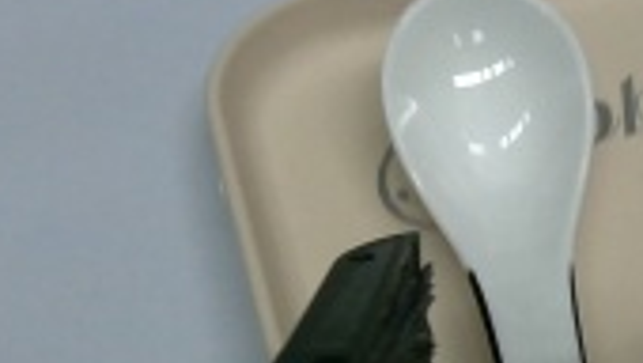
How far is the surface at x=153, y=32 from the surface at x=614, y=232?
0.124 meters.
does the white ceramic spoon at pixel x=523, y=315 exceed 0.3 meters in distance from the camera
No.
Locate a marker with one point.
Can't see any marker.
